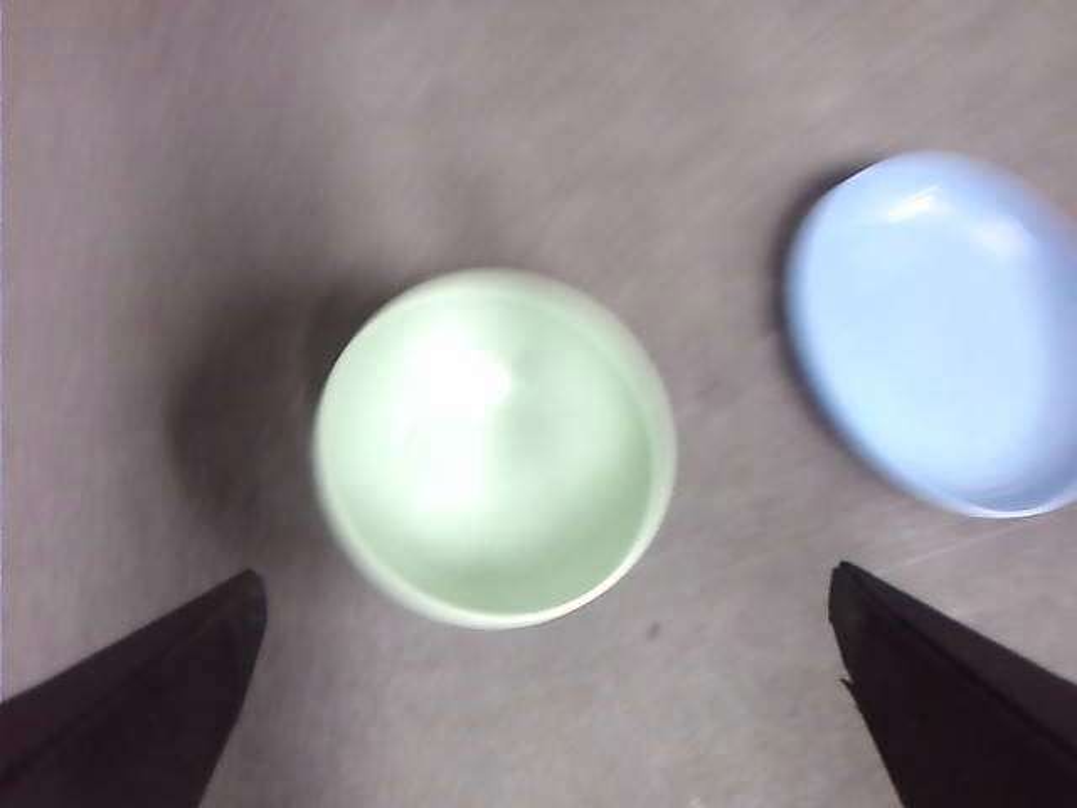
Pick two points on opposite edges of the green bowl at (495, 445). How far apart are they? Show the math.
Real size ≈ 13.7 cm
Opposite edges: (368, 323), (620, 575)
Size in the image = √((620 - 368)² + (575 - 323)²) = 356 px
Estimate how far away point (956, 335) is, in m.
0.424
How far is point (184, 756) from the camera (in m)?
0.100
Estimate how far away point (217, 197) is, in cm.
34.8
